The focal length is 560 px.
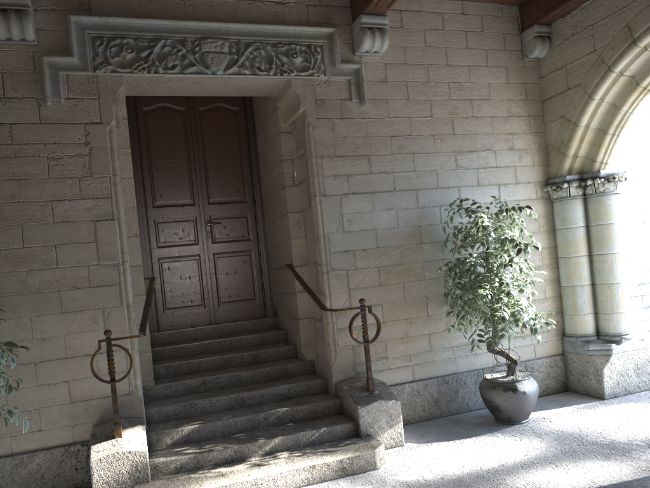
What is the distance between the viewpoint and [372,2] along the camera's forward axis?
3754 mm

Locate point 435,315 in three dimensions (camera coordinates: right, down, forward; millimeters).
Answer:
(835, 341, 4241)

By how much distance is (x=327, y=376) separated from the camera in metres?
4.05

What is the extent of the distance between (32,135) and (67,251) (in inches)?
28.5

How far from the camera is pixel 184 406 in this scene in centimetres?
374

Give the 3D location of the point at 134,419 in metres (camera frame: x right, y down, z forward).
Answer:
(-1.17, 0.92, 3.45)

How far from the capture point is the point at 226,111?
4.96 meters

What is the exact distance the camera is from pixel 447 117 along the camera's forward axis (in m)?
4.31

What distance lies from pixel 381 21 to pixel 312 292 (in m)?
1.96

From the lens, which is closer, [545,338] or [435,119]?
[435,119]

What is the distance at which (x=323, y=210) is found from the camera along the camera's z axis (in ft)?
13.0

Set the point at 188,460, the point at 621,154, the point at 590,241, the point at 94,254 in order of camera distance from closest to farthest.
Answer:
the point at 188,460
the point at 94,254
the point at 590,241
the point at 621,154

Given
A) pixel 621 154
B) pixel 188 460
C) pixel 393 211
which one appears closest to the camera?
pixel 188 460

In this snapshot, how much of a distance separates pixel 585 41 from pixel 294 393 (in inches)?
131

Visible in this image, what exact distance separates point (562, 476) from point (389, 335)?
4.98 feet

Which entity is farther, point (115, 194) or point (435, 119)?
point (435, 119)

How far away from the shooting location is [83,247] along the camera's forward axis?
11.3 feet

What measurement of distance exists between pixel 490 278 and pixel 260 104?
7.89 feet

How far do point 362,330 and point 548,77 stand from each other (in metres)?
2.60

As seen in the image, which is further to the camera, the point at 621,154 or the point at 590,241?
the point at 621,154

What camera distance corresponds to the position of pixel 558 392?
458 centimetres

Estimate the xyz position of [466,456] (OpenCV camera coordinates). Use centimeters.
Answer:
(85, 112, 337)

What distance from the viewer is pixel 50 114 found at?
3402mm
